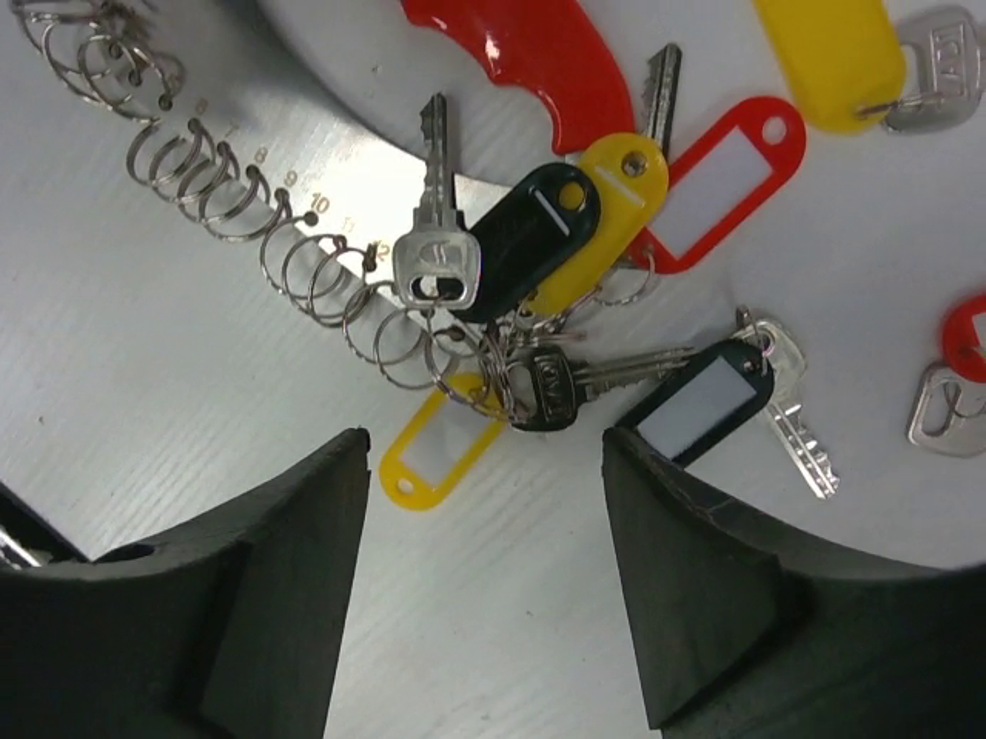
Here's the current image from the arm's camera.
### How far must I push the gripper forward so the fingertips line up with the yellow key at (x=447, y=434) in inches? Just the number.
0.6

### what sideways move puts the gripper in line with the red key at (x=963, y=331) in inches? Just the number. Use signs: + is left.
-4.5

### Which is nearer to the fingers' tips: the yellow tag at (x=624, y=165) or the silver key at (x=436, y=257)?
silver key

